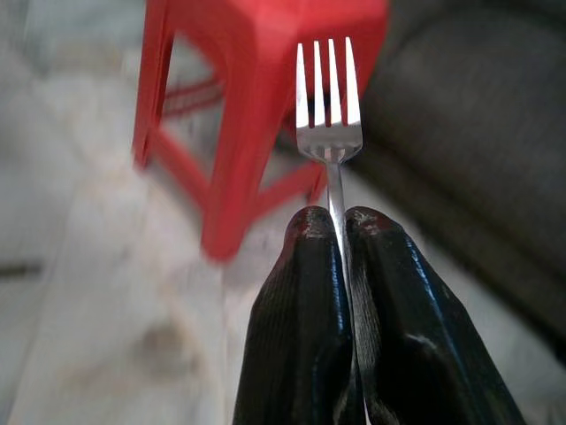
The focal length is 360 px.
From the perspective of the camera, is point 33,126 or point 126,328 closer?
point 126,328

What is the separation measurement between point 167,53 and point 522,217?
2.769 ft

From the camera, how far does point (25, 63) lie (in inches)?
33.93

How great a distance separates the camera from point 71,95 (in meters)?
0.856

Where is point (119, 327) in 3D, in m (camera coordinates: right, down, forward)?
(-0.286, 0.207, 0.613)

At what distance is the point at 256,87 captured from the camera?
0.436 metres

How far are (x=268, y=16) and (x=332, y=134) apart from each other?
33.5 cm

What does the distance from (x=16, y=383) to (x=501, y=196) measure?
1024mm

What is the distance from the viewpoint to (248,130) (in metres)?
0.482

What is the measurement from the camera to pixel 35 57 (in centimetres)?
87.7

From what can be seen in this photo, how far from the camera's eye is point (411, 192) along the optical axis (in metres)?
1.002

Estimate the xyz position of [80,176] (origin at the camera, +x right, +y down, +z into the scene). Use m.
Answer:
(-0.452, -0.069, 0.782)

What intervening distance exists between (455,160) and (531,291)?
0.379m

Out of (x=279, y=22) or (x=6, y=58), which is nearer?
(x=279, y=22)

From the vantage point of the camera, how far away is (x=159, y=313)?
647mm

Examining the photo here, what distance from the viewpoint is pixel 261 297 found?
71 mm

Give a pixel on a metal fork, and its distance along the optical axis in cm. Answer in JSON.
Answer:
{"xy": [330, 140], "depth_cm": 11.9}
